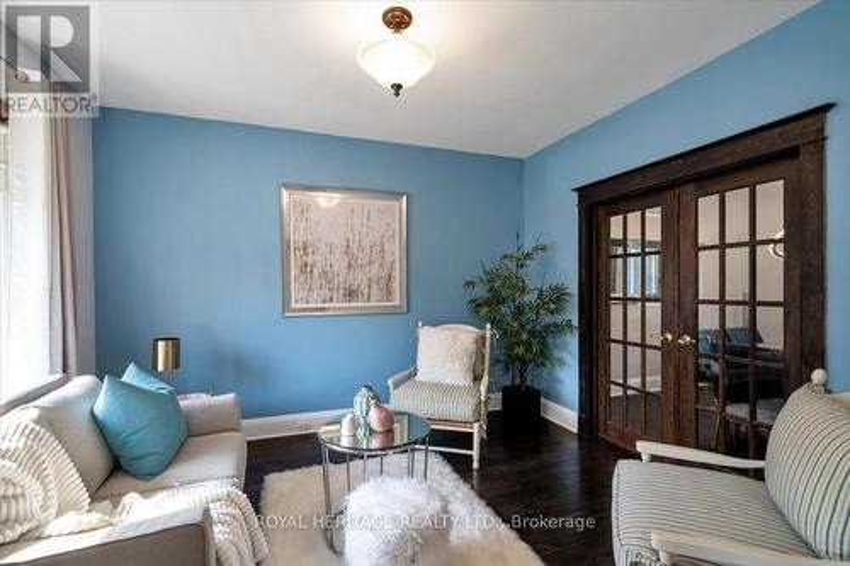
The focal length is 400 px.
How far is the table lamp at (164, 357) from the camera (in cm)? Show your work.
Edges: (165, 336), (165, 372)
True size ≈ 24.2 cm
Size in pixels = 372 − 336 = 36 px
Distance from the camera = focal length × true size ÷ size in pixels = 400 × 24.2 ÷ 36 = 268.9 cm
